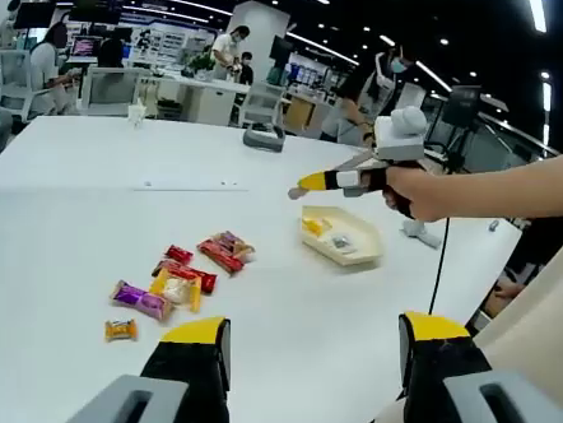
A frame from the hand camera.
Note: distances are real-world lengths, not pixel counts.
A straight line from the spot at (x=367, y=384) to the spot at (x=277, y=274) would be 23.2 cm long.
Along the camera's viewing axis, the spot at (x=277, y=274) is 45.0 cm out.
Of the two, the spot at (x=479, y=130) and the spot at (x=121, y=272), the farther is the spot at (x=479, y=130).
